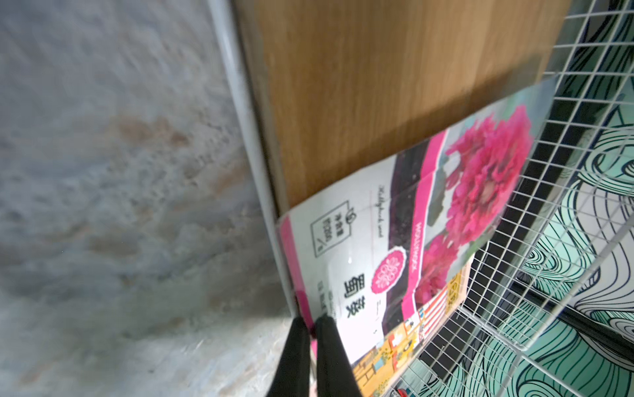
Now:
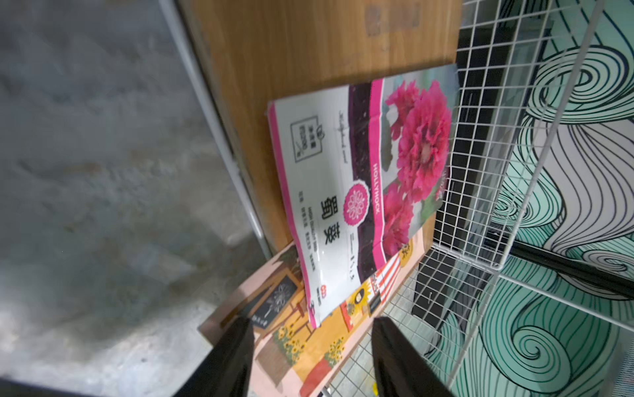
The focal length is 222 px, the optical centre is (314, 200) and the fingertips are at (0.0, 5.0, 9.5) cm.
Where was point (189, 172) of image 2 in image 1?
[254, 301]
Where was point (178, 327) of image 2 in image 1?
out of view
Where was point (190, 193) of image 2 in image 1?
[252, 316]
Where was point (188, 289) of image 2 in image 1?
[233, 390]
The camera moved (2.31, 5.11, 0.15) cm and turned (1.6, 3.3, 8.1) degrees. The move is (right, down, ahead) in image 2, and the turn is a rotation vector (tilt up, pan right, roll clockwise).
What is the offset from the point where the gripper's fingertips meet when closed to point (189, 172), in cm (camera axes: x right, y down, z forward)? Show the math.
Match in image 1: (254, 301)
Lens distortion: small
With the camera's turn undone = (254, 301) rotated by (-1.6, -3.3, -8.1) degrees = (255, 319)
Parallax in y = 319 − 172 = 147 px
Pixels from centre = 319 − 200 = 119 px
Depth = (focal length × move down − pixels from centre × move ahead) / parallax = (222 × 5.11 − 119 × 0.15) / 147 = (1134.42 − 17.85) / 147 = 1116.57 / 147 = 7.6 cm
Right of the camera = (x − centre x) × depth / focal length = (189 − 314) × 7.6 / 222 = -4.3 cm
Down from the camera = (y − centre y) × depth / focal length = (172 − 200) × 7.6 / 222 = -1.0 cm
From the fingertips = (right, down, depth) − fingertips = (-4.3, -1.0, 7.6) − (0.0, 5.0, 9.5) = (-4.3, -6.0, -1.9) cm
Is that point where the fingertips would close? no
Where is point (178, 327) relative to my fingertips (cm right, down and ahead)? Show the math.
Match in image 1: out of view, so can't triangulate
Estimated depth ≈ 9.4 cm
Right of the camera ≈ -5.7 cm
Down from the camera ≈ 5.0 cm
From the fingertips = (right, down, depth) − fingertips = (-5.7, 5.0, 9.4) − (0.0, 5.0, 9.5) = (-5.7, 0.0, -0.1) cm
Is that point where the fingertips would close? no
